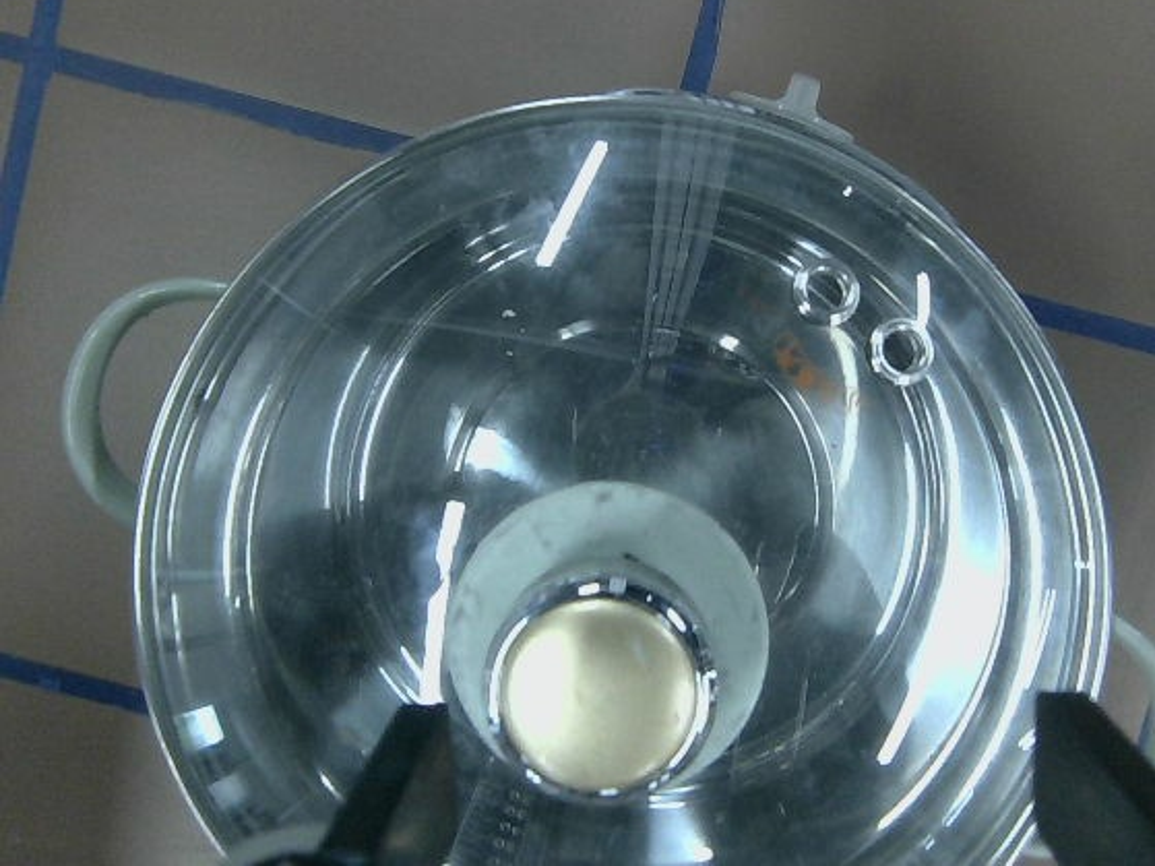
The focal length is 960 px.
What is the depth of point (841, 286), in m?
0.247
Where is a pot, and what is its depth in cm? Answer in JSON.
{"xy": [676, 588], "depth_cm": 18.5}
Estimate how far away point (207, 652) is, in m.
0.244
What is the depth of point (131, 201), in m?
0.359
